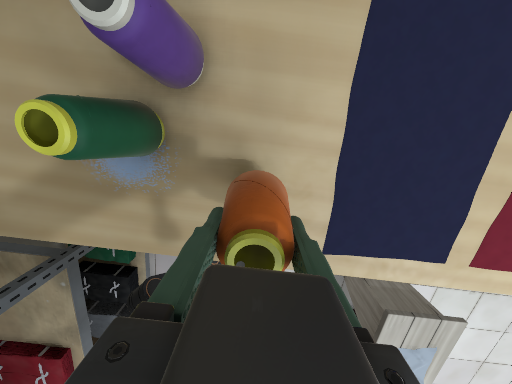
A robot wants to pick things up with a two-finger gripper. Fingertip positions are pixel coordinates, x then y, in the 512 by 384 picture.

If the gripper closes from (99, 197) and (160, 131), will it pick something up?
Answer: No

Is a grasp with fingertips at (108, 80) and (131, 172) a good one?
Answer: No

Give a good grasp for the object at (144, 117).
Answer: [[79, 79], [100, 171]]

